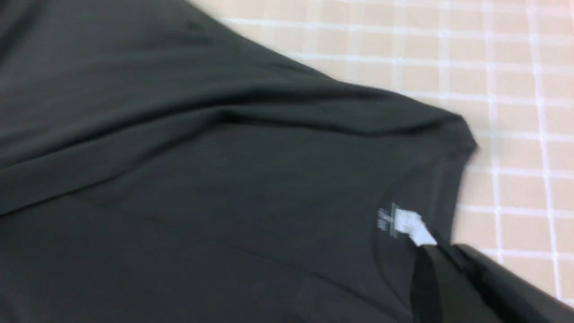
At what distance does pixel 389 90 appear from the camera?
419mm

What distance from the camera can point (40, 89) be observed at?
420 mm

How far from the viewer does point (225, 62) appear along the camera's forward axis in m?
0.425

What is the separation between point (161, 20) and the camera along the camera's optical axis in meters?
0.438

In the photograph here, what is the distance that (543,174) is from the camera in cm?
38.7

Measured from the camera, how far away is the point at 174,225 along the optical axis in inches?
14.80

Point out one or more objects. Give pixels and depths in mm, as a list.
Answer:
- label [406,223]: 372 mm

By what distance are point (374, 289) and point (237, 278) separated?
0.396ft

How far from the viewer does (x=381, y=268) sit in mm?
361

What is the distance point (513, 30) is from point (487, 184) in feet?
0.601

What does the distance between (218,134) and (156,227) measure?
106 millimetres

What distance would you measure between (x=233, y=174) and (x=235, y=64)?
0.119 m

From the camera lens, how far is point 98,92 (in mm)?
419

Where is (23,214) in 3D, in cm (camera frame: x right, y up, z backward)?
(-24.5, -4.6, -38.0)

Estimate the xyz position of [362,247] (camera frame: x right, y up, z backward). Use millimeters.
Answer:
(68, -75, -367)
